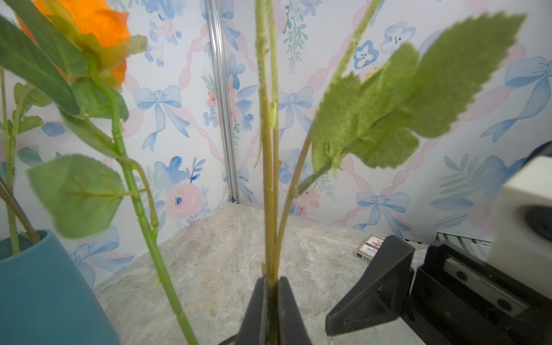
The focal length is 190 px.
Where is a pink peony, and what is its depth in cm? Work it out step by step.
Position in the image: (182, 201)
Opposite edges: (168, 193), (198, 210)
Span in pixels = sqrt((198 - 168)**2 + (210 - 193)**2) = 34 px
Physical span ~ 12.7 cm
Distance = focal length * physical span / span in pixels = 190 * 12.7 / 34 = 71.0 cm
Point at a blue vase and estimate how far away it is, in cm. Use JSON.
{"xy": [50, 308], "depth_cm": 23.0}
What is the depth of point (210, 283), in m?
0.438
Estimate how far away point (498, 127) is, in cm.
43.5
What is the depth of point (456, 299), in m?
0.130
